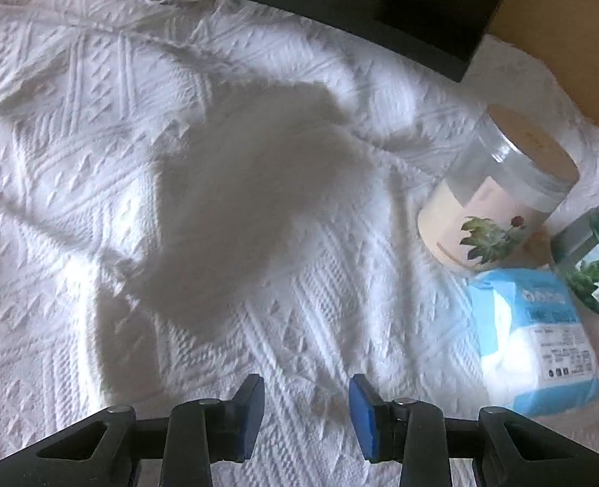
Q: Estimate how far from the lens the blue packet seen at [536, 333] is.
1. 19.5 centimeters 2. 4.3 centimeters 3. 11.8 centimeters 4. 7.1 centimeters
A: 1.
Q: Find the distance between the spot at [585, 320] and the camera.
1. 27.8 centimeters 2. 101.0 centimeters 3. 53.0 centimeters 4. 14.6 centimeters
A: 1.
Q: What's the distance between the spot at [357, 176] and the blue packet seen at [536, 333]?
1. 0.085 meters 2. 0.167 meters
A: 2.
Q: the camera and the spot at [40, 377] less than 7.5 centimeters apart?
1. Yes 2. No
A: 2.
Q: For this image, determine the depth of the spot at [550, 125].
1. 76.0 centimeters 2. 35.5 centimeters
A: 2.
